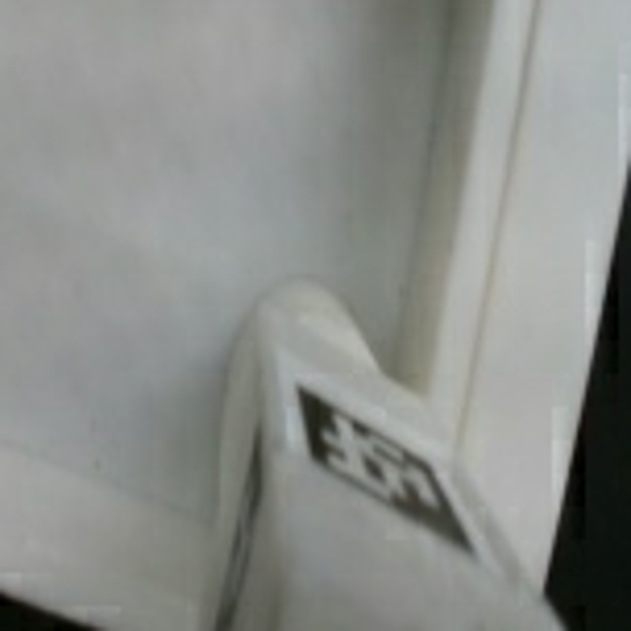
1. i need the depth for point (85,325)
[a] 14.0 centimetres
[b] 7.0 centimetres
[a]
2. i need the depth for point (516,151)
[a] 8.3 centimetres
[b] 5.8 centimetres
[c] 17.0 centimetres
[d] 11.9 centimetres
[d]
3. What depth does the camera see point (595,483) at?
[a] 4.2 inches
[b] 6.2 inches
[b]
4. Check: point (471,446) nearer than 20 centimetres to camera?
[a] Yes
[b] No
[a]
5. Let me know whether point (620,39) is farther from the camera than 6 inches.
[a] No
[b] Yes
[a]
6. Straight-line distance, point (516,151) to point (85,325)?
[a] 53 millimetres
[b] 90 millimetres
[b]
